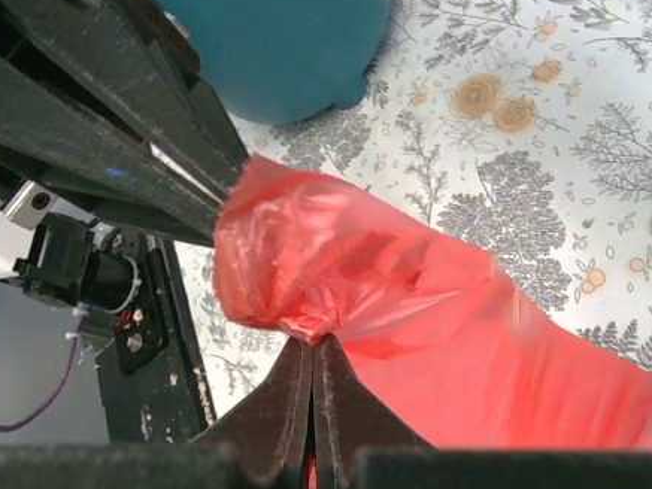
The spot at column 58, row 394 — depth, in m? -> Roughly 0.679m
The spot at column 411, row 66 — depth, in m? -> Roughly 0.521m
The spot at column 355, row 26 — depth, in m? -> Roughly 0.495m
The spot at column 461, row 118 — depth, in m? -> Roughly 0.468m
The spot at column 255, row 360 — depth, in m? -> Roughly 0.512m
The spot at column 499, row 202 — depth, in m? -> Roughly 0.423m
Would you say the spot at column 528, row 166 lies more than 0.2m from where the camera is? Reply YES or NO. -> YES
